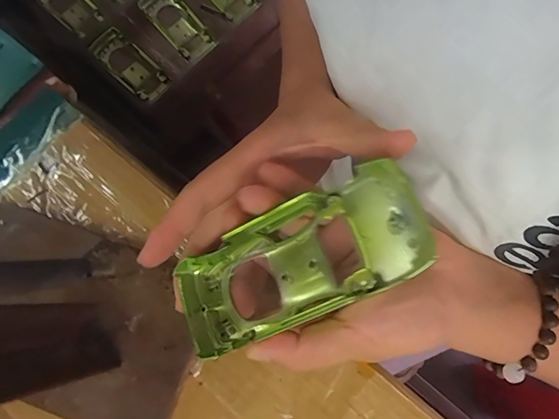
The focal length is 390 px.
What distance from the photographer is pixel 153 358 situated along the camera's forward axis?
0.789 feet

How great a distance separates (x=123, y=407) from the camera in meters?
0.237

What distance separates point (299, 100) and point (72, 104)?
18.3 cm

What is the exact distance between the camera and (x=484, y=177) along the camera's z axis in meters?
0.180

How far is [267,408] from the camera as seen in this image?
0.233 metres

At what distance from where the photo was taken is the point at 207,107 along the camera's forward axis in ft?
1.952

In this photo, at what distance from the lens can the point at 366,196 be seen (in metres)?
0.182

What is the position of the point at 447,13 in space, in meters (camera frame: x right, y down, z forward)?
(0.076, -0.089, 0.163)

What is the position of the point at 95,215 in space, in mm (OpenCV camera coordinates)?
(-120, 3, 279)

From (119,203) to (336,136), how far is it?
16.0cm

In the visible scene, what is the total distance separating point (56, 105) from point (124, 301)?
0.516ft

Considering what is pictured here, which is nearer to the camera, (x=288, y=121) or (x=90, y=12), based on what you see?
(x=288, y=121)

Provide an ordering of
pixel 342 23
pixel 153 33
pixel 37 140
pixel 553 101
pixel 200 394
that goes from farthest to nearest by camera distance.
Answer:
pixel 153 33 > pixel 37 140 > pixel 200 394 > pixel 342 23 > pixel 553 101

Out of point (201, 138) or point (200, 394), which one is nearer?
point (200, 394)

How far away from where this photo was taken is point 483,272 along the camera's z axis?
19.9 centimetres

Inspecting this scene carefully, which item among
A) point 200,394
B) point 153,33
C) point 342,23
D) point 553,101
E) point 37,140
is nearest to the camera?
point 553,101

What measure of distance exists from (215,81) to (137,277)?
38.6 cm

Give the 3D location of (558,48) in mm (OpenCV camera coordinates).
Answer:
(112, -64, 139)

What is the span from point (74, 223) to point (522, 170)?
0.271 meters

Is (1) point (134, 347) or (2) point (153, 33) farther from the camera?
(2) point (153, 33)

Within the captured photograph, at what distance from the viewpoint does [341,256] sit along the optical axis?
8.12 inches

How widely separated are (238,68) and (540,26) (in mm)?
489

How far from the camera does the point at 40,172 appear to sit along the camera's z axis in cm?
29.0
